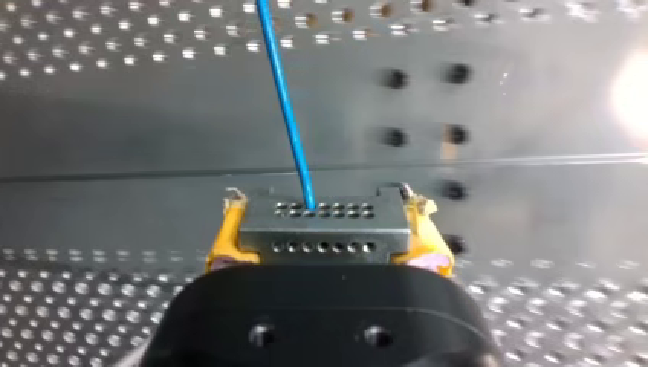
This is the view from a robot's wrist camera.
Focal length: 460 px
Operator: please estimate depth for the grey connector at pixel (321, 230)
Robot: About 4.4 inches
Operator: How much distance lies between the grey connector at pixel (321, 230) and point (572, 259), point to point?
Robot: About 7.2 inches
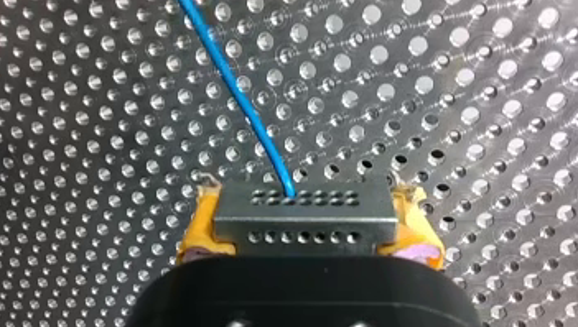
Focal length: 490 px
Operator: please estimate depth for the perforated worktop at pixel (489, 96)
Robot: About 9.8 inches
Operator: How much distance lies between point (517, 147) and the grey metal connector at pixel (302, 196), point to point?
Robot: About 7.1 inches
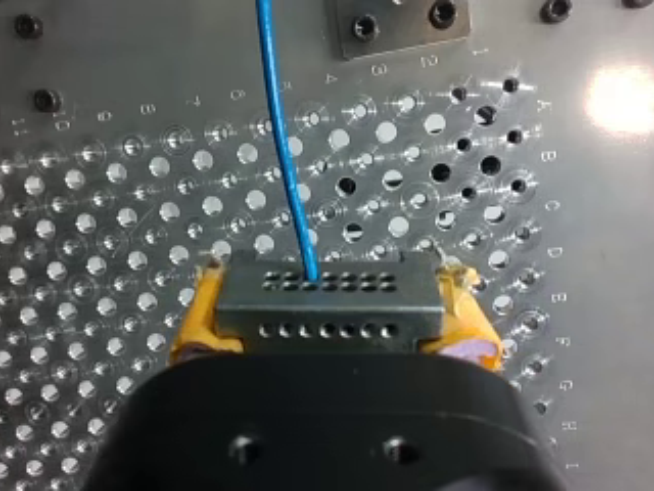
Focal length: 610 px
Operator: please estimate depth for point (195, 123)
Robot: About 10.6 inches
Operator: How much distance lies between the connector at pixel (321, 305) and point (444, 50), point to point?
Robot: About 7.3 inches
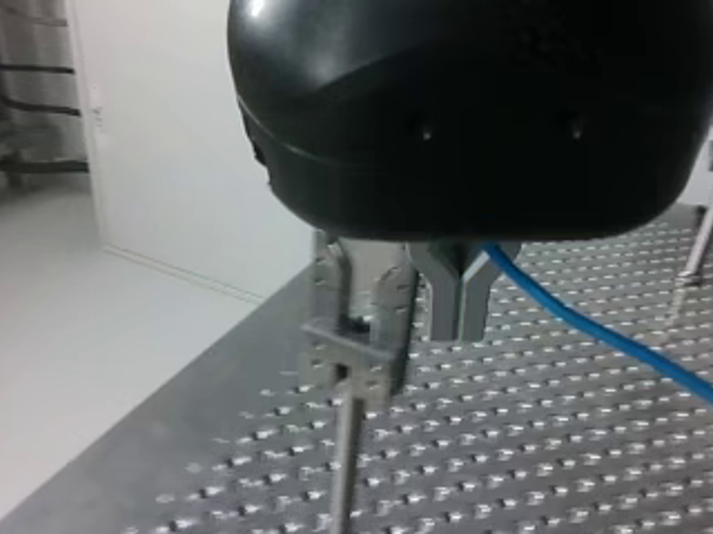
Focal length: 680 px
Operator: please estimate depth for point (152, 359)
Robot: About 57.3 inches
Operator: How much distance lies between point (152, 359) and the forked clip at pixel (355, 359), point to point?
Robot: About 52.6 inches
